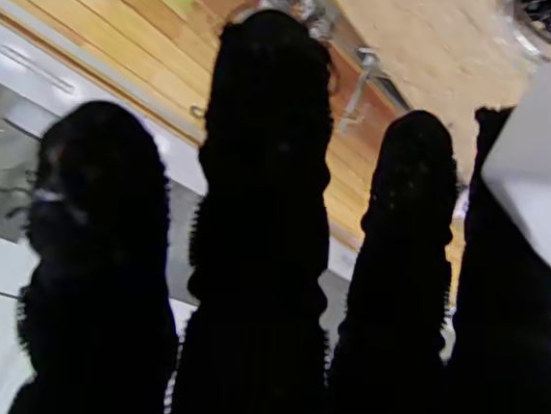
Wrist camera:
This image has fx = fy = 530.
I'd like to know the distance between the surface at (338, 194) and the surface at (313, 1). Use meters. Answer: Just about 0.30 m.
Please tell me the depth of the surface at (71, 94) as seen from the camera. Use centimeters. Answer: The depth is 52 cm.
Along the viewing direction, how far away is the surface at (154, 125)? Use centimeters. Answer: Roughly 59 cm from the viewpoint.
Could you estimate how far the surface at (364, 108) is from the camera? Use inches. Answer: I'd say 33 in.
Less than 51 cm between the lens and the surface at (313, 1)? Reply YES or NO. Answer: NO
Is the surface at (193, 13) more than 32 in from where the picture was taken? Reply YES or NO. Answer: NO
